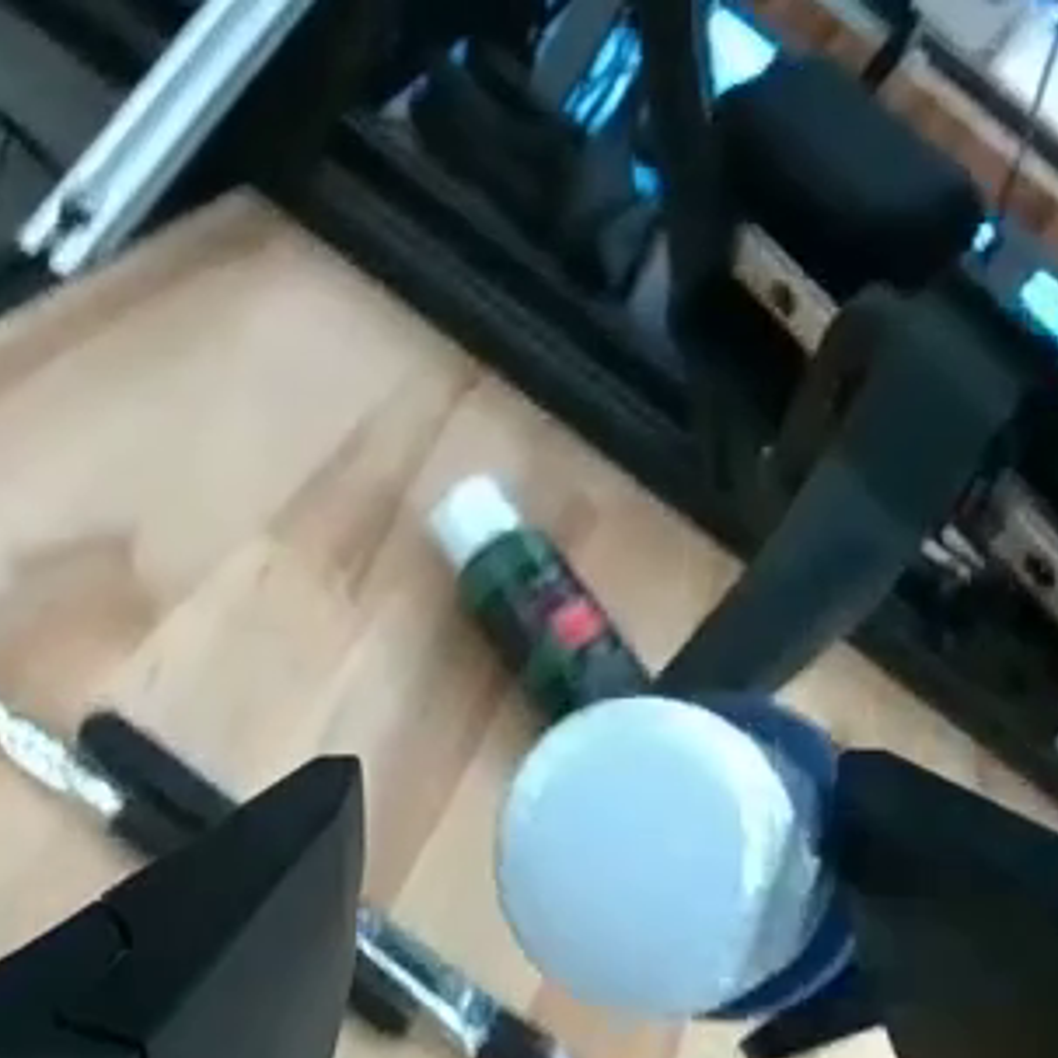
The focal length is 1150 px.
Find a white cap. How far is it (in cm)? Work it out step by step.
Location: (651, 860)
Opposite edges: (563, 720), (735, 996)
Size in the image = √((735 - 563)² + (996 - 720)²) = 325 px
Physical size ≈ 2.7 cm
Distance = focal length × physical size / size in the image = 1150 × 2.7 / 325 = 9.6 cm
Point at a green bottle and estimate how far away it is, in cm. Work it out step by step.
Location: (535, 609)
Opposite edges: (488, 635), (571, 571)
Size in the image = √((571 - 488)² + (635 - 571)²) = 105 px
Physical size ≈ 3.2 cm
Distance = focal length × physical size / size in the image = 1150 × 3.2 / 105 = 35.0 cm
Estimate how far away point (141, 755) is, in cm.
26.4
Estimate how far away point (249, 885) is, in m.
0.078
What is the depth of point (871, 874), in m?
0.097
